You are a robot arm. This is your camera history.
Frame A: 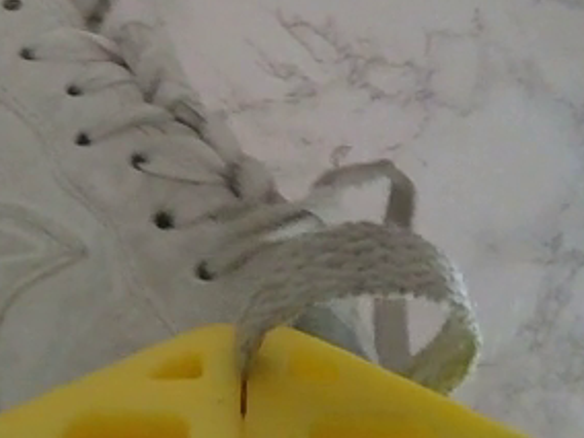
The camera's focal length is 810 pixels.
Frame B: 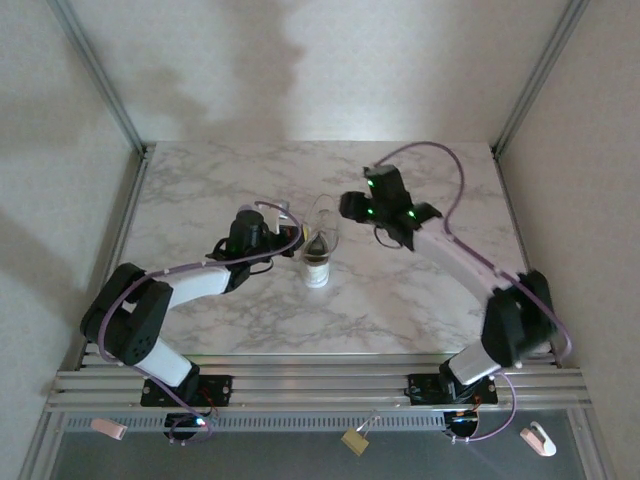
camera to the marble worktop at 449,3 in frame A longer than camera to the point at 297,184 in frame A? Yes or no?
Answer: Yes.
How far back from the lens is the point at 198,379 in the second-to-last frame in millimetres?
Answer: Roughly 80 mm.
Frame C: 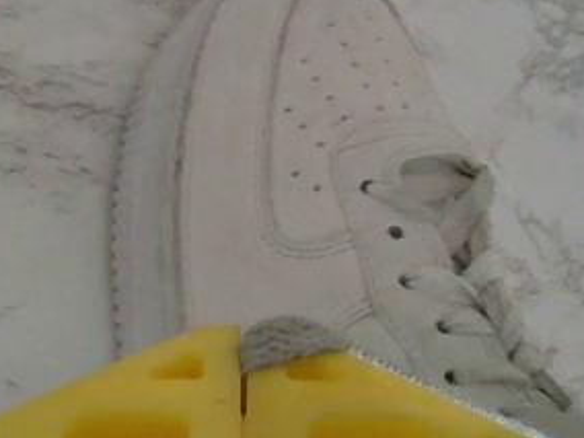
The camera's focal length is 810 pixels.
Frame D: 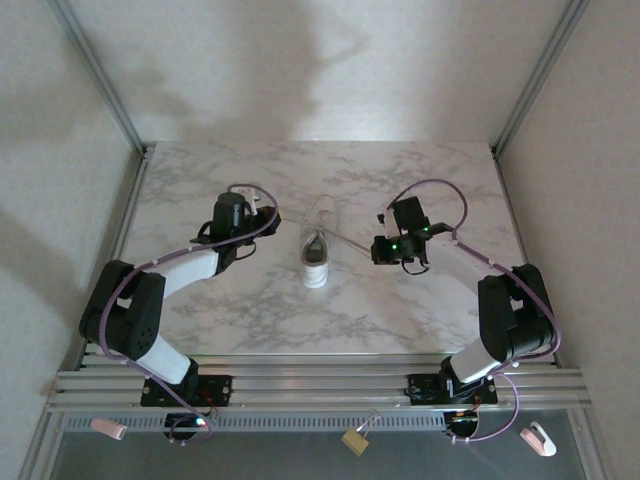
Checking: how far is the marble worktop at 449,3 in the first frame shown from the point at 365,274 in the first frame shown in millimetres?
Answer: My estimate is 349 mm.
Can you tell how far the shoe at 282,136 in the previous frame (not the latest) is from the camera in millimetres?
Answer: Maybe 214 mm.
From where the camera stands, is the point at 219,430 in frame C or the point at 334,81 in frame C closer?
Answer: It's the point at 219,430 in frame C.
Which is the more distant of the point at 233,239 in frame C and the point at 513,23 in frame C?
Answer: the point at 513,23 in frame C
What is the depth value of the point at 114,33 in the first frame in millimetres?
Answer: The depth is 159 mm.
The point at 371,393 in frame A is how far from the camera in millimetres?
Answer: The point at 371,393 in frame A sits about 78 mm away.
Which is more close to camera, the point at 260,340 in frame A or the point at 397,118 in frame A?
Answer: The point at 260,340 in frame A is nearer.
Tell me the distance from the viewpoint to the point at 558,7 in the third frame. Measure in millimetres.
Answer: It's about 437 mm away.
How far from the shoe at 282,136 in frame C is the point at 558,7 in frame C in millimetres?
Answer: Close to 283 mm.
